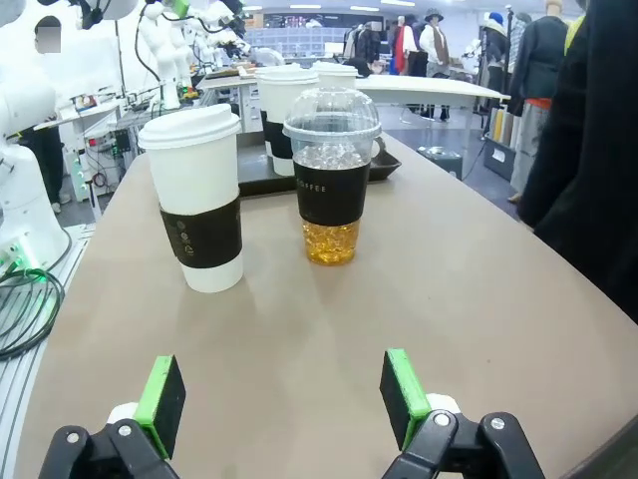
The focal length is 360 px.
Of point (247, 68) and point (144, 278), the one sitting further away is point (247, 68).
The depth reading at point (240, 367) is 0.267 meters.
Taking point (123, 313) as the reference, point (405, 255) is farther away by 0.082 meters.
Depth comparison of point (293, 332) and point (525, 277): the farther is point (525, 277).
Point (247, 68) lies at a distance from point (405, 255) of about 2.377 meters.
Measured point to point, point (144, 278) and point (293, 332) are 0.185 meters apart.
